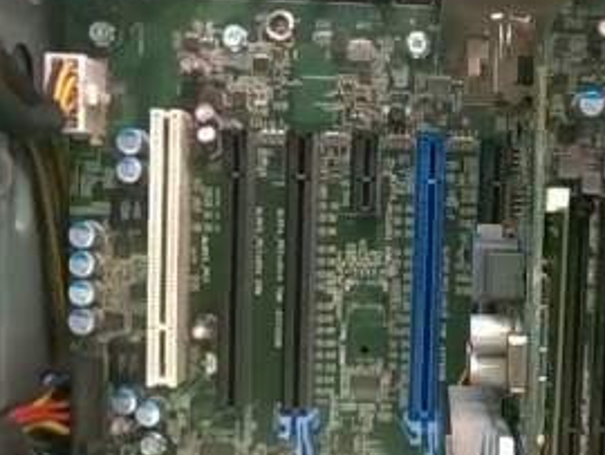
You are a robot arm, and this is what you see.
Could you estimate how far the surface at column 99, row 314 is from the camera (millimeters)? 293 millimeters
distance camera the surface at column 173, row 50
Measure in millimeters. 293 millimeters
Checking: how far is the surface at column 137, row 68 from my camera right now (millimeters)? 294 millimeters
How far is the surface at column 222, row 384 to the surface at column 126, row 332 (millimeters)? 35 millimeters
Tell me how far into the scene the surface at column 77, row 43 sits, measured from the camera. Measure in millimeters. 296 millimeters
How far away does the surface at column 126, row 332 sit from the point where this was shot (millimeters)? 294 millimeters
If I'm looking through this camera, how far away is the surface at column 231, row 350 (millimeters)? 288 millimeters
how far is it the surface at column 77, row 43 to the surface at column 99, row 314
Measure in millimeters. 86 millimeters
